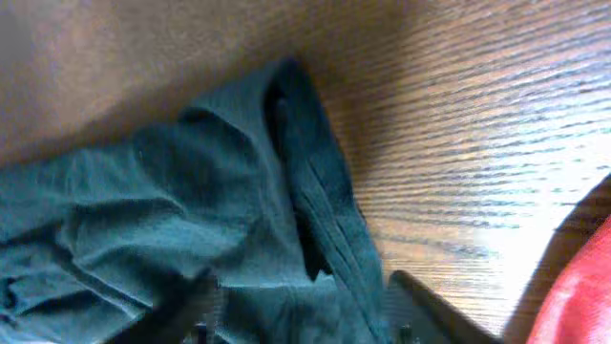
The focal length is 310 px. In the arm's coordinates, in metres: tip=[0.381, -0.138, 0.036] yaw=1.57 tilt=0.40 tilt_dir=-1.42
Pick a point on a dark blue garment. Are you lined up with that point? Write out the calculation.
Dark blue garment: pixel (217, 194)
Spot straight below the gripper: (343, 209)
Gap right in the picture ~ -0.061 m
Gap up in the picture ~ -0.005 m, after correcting for the viewing angle (in raw pixels, the point is above the landing spot)
Picture right, in the arm's axes = (cos(yaw), sin(yaw)) = (cos(1.57), sin(1.57)) = (0.001, 1.000)
Picture up, in the arm's axes = (-sin(yaw), cos(yaw)) = (-1.000, 0.001)
Move = gap right * picture right + gap up * picture up = -0.061 * (0.001, 1.000) + (-0.005) * (-1.000, 0.001) = (0.005, -0.061) m
New position = tip + move = (0.381, -0.138) + (0.005, -0.061) = (0.386, -0.199) m
Distance to move = sqrt(0.005**2 + (-0.061)**2) = 0.061 m
Lined up (within 0.02 m)? 0.061 >= 0.02, so no
